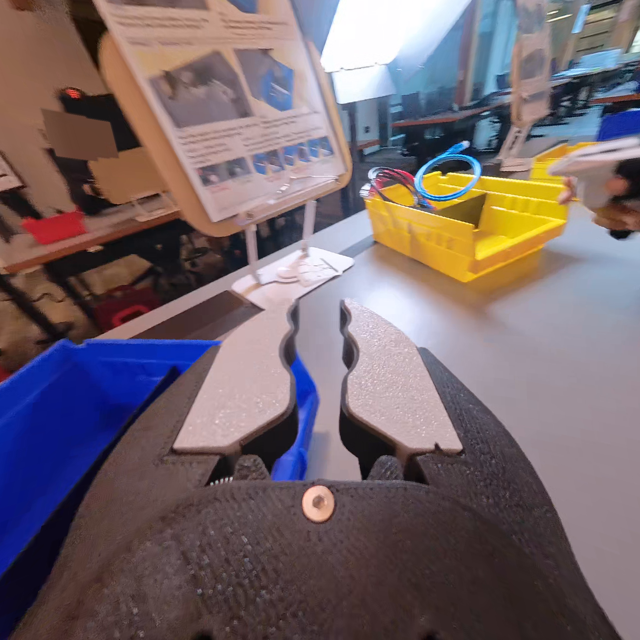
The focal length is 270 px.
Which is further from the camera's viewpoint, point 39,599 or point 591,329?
point 591,329

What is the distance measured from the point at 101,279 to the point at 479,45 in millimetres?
6323

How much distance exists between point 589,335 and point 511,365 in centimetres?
11.0

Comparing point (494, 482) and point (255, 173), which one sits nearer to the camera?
point (494, 482)

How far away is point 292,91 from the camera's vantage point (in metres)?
0.428

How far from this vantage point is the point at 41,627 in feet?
0.129

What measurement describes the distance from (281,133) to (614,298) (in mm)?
532

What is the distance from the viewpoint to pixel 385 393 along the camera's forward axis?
7.7cm

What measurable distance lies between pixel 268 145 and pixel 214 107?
8.3 cm

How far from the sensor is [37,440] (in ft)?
0.910

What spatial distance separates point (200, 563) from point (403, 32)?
3.113 feet

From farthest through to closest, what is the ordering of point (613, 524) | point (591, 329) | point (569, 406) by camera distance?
point (591, 329), point (569, 406), point (613, 524)

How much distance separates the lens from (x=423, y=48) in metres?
0.622

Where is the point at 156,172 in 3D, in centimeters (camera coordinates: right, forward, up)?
(-86.6, 142.2, 78.3)

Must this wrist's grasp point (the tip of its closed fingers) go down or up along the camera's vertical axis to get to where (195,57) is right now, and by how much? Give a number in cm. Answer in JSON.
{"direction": "up", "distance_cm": 32.3}

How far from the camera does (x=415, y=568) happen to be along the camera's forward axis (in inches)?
1.67

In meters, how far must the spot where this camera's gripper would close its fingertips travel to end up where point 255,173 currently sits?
0.344

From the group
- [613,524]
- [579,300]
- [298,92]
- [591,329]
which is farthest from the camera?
[298,92]

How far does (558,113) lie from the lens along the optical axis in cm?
496.9

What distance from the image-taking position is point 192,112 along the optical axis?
342 mm

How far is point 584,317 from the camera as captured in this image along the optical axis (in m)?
0.346

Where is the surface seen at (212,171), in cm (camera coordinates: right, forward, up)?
(-14.4, 36.1, 20.0)

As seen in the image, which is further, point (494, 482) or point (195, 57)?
point (195, 57)

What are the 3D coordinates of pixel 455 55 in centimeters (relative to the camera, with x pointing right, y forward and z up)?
(226.2, 448.3, 442.1)

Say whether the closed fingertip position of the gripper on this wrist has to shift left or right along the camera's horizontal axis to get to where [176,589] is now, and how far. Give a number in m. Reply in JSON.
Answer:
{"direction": "left", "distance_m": 0.021}

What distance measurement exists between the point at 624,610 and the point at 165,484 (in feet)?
0.901

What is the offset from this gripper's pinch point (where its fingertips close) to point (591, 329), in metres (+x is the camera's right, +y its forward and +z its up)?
(0.332, 0.184, -0.021)
